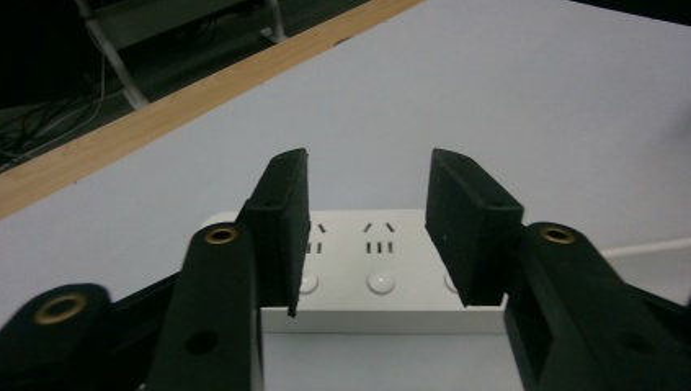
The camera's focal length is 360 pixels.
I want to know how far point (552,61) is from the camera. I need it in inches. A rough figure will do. 15
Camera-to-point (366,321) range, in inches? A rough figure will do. 8
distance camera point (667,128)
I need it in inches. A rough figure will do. 12
